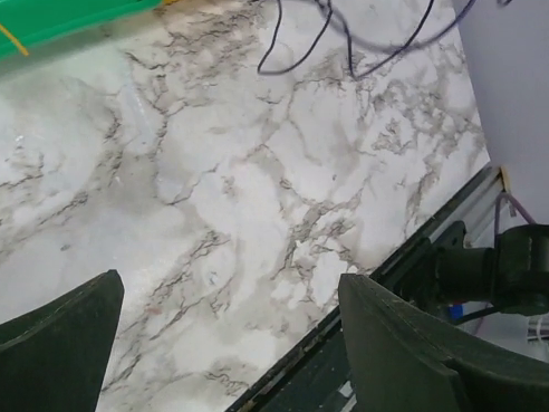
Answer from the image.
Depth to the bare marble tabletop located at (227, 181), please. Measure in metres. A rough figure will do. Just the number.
0.32
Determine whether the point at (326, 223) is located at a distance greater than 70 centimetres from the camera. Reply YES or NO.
NO
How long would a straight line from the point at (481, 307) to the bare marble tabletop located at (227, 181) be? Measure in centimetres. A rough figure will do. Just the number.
44
